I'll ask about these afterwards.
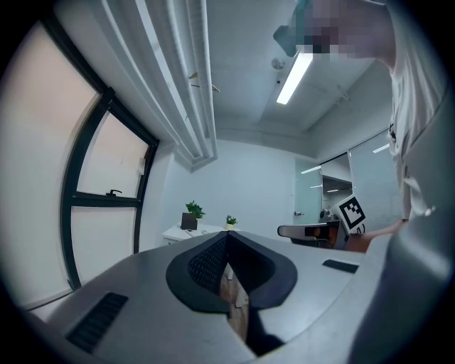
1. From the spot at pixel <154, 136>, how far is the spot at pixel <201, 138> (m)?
0.70m.
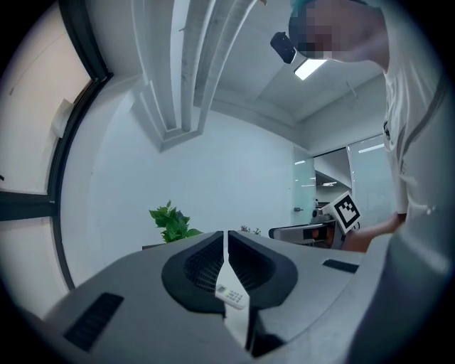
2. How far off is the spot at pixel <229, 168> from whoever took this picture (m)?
1.59m.
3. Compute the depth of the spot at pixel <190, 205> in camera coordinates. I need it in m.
1.33m.
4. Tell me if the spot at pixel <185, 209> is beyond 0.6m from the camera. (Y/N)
Y.
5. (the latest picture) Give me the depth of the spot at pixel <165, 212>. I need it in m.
0.48m.
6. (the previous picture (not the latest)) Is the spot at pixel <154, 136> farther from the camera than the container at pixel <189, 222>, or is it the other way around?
The spot at pixel <154, 136>.
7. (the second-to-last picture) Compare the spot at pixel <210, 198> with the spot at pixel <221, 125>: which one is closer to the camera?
The spot at pixel <210, 198>.
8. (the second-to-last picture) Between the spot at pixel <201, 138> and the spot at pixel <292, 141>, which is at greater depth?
The spot at pixel <292, 141>.
